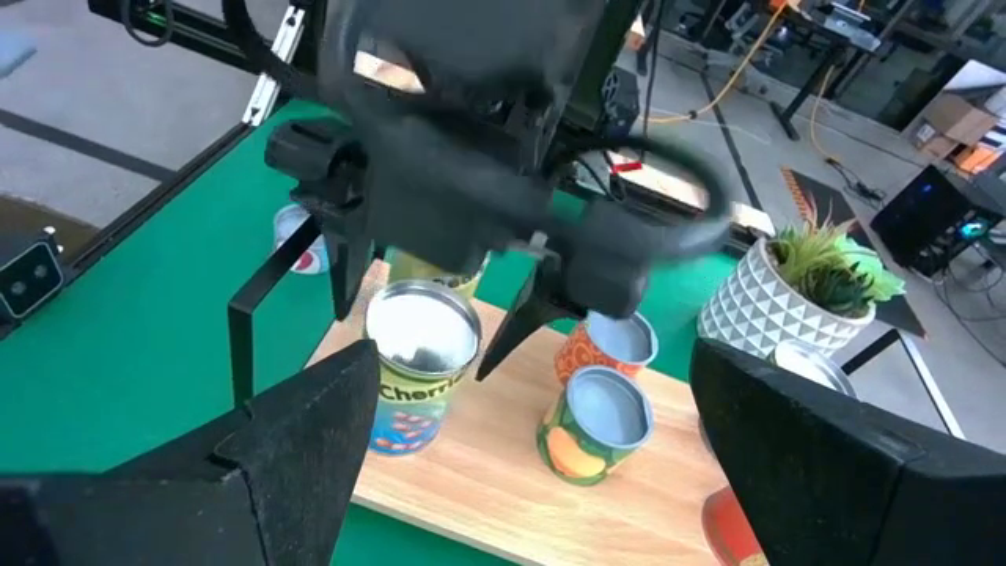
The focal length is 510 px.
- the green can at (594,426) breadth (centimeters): 5.7
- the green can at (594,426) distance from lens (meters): 0.341
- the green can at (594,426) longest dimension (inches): 3.4
